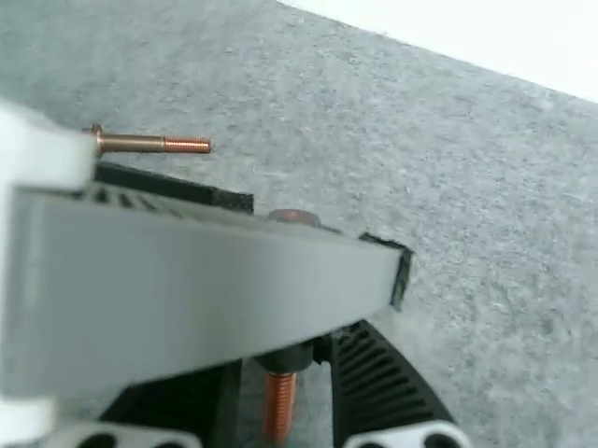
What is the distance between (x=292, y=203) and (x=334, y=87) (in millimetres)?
138

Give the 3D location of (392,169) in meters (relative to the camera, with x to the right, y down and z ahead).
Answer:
(0.053, -0.035, 0.270)

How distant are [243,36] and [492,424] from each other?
0.348 metres

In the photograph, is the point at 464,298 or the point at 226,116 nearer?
the point at 464,298

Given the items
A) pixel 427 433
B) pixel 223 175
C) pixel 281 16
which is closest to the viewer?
pixel 427 433

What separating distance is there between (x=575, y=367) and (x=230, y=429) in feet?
0.550

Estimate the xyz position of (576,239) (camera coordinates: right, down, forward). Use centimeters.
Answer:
(15.3, 0.8, 24.2)

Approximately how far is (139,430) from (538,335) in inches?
7.28

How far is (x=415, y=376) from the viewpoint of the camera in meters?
0.091

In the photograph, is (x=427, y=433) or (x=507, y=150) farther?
(x=507, y=150)

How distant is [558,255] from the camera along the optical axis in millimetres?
233

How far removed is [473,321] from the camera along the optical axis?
19.8cm

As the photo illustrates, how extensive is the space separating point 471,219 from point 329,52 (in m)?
0.208

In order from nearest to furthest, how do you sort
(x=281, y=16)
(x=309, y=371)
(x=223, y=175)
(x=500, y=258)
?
(x=309, y=371) → (x=500, y=258) → (x=223, y=175) → (x=281, y=16)

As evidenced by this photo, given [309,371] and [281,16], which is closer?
[309,371]

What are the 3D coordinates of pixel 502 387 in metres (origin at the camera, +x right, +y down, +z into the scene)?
(0.080, 0.068, 0.177)

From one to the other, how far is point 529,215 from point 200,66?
0.260 meters

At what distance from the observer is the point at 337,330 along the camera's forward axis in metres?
0.109

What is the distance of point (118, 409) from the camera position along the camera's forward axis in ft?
0.255

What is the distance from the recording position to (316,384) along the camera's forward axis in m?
0.170

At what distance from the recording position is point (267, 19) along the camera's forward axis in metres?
0.405

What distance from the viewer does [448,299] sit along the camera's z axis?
0.673 feet

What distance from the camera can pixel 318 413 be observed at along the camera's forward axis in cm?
16.2
